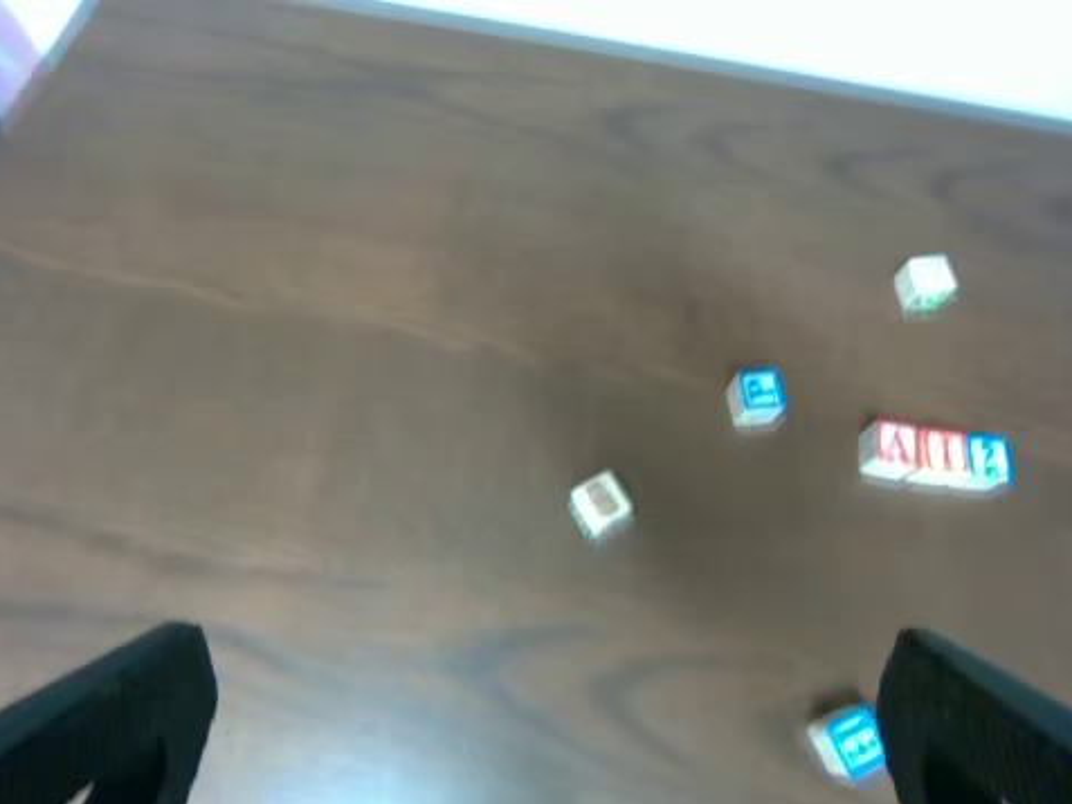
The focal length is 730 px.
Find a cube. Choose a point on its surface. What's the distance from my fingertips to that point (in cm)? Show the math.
Where the fingertips would meet: pixel (533, 664), depth ≈ 9.5 cm
Cube: pixel (603, 506), depth ≈ 47.8 cm
Forward = object depth − fingertip depth = 47.8 − 9.5 = 38.3 cm
Right of the fingertips ≈ 4.2 cm
Down from the fingertips ≈ 3.2 cm
Straight-line distance = √(forward² + right² + down²) = √(38.3² + 4.2² + 3.2²) = 38.7 cm
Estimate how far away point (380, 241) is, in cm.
58.8
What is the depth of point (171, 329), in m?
0.552
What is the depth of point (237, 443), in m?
0.519
